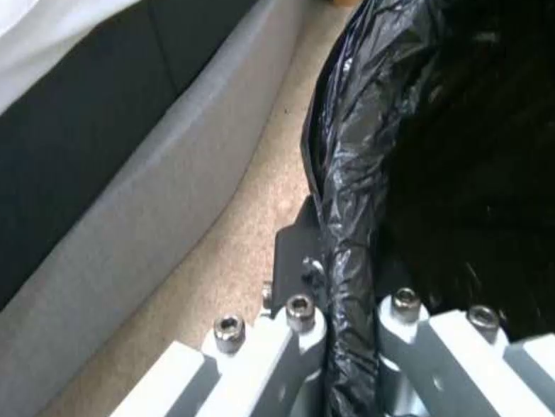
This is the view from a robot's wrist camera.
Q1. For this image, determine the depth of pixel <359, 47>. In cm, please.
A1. 11.7 cm.

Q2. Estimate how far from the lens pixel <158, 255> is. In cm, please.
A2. 54.5 cm.

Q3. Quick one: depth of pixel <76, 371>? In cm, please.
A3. 49.4 cm.

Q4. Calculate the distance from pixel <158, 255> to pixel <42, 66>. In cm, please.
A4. 26.9 cm.

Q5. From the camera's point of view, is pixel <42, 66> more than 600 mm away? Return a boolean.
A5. False

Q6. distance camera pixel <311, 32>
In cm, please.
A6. 98.4 cm.

